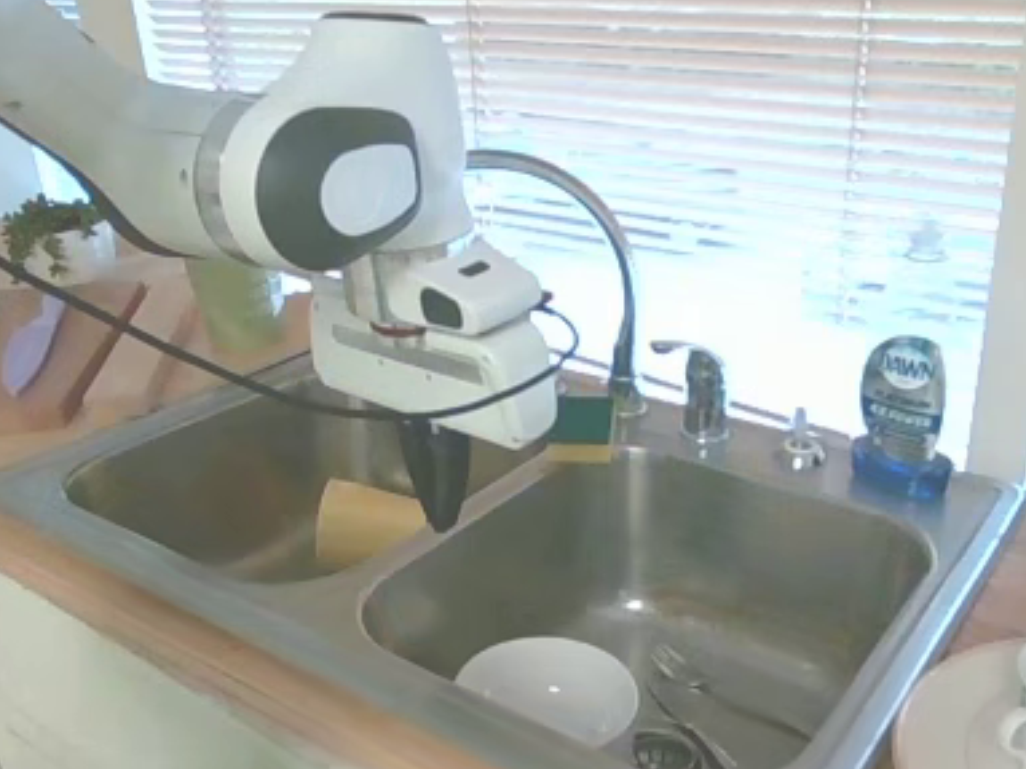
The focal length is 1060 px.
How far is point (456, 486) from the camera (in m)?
0.745
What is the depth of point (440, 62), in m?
0.607
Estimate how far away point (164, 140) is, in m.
0.564
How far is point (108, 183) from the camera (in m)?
0.577
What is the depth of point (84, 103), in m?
0.547
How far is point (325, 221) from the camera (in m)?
0.542
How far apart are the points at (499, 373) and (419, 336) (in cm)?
7.1
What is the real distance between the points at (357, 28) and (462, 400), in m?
0.226
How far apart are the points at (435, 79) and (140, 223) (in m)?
0.184
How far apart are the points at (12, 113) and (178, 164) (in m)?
0.078
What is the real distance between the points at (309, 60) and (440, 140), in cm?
8.4
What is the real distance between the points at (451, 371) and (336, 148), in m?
0.176
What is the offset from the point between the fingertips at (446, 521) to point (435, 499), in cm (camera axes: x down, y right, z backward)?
-1.7, -0.5, 2.2
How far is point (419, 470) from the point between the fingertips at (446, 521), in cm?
4.8
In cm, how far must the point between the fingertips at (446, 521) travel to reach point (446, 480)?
4.8
